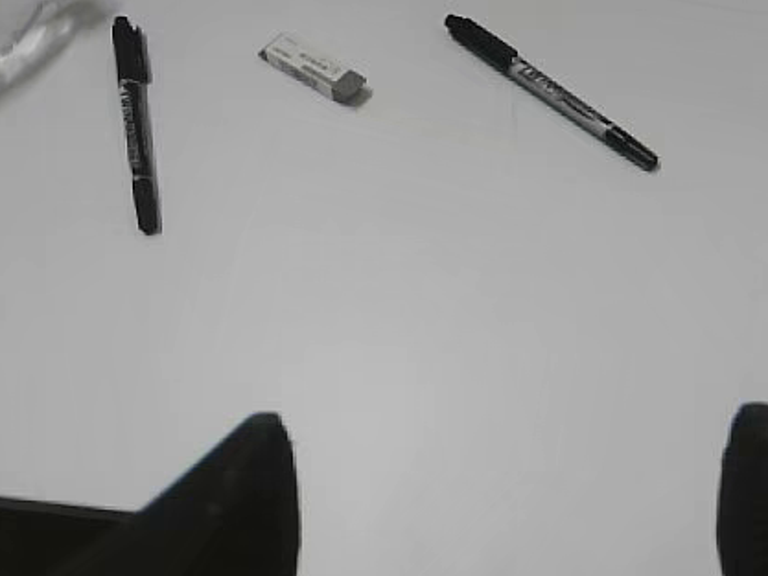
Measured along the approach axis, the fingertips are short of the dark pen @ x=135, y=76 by 0.37 m.
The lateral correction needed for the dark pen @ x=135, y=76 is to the left.
